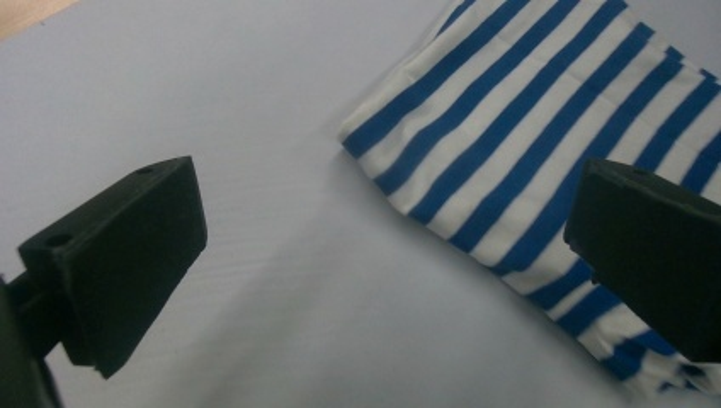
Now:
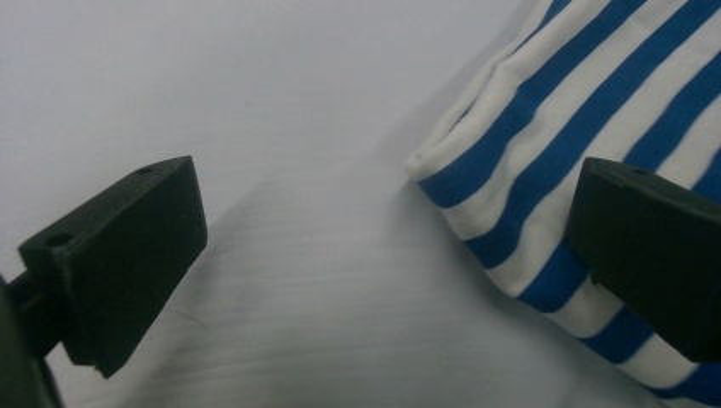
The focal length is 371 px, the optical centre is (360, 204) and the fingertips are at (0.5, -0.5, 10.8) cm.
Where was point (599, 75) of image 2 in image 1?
[473, 75]
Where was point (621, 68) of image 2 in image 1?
[488, 70]
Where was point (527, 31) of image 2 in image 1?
[424, 45]
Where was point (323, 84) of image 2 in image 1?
[282, 84]
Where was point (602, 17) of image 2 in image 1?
[474, 36]
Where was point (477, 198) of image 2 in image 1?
[377, 149]
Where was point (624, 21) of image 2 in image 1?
[491, 38]
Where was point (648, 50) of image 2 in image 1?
[508, 58]
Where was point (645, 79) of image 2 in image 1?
[503, 78]
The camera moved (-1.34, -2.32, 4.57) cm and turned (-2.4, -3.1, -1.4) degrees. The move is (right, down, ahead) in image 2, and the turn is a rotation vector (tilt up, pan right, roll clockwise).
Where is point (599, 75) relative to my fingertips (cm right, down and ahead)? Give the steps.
In image 1: (473, 75)
Lens distortion: small
Corrected for the turn = (473, 75) rotated by (2.4, 3.1, 1.4) degrees = (501, 58)
Shift in x = 501 − 599 = -98 px
Pixels from centre = 501 − 360 = 141 px
Depth = (focal length × move right − pixels from centre × move ahead) / shift = (371 × (-1.34) − 141 × 4.57) / (-98) = (-497.14 − 644.37) / (-98) = -1141.51 / (-98) = 11.6 cm
Right of the camera = (x − centre x) × depth / focal length = (599 − 360) × 11.6 / 371 = 7.5 cm
Down from the camera = (y − centre y) × depth / focal length = (75 − 204) × 11.6 / 371 = -4.0 cm
From the fingertips = (right, down, depth) − fingertips = (7.5, -4.0, 11.6) − (0.5, -0.5, 10.8) = (7.0, -3.5, 0.8) cm
Would the fingertips close on that exact spot? no
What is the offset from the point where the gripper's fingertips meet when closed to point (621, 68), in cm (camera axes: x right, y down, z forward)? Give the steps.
In image 1: (488, 70)
Lens distortion: small
Corrected for the turn = (488, 70) rotated by (2.4, 3.1, 1.4) degrees = (517, 53)
Shift in x = 517 − 621 = -104 px
Pixels from centre = 517 − 360 = 157 px
Depth = (focal length × move right − pixels from centre × move ahead) / shift = (371 × (-1.34) − 157 × 4.57) / (-104) = (-497.14 − 717.49) / (-104) = -1214.63 / (-104) = 11.7 cm
Right of the camera = (x − centre x) × depth / focal length = (621 − 360) × 11.7 / 371 = 8.2 cm
Down from the camera = (y − centre y) × depth / focal length = (68 − 204) × 11.7 / 371 = -4.3 cm
From the fingertips = (right, down, depth) − fingertips = (8.2, -4.3, 11.7) − (0.5, -0.5, 10.8) = (7.7, -3.8, 0.9) cm
Would the fingertips close on that exact spot? no
